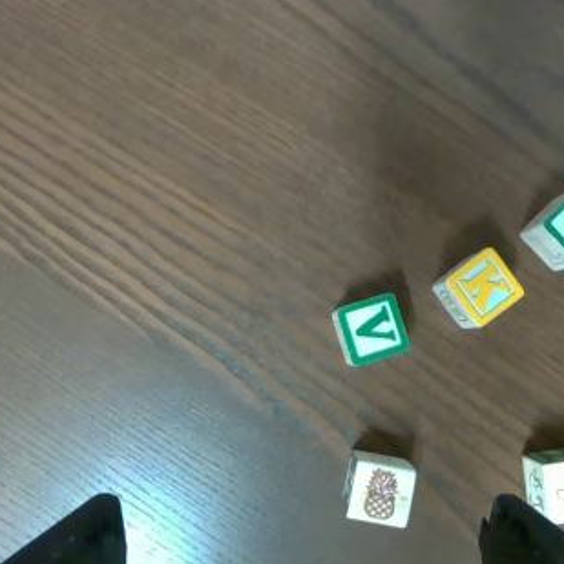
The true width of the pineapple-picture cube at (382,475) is 0.033 m.
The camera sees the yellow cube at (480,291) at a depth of 0.298 m.
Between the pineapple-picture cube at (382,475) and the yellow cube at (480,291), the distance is 0.104 m.
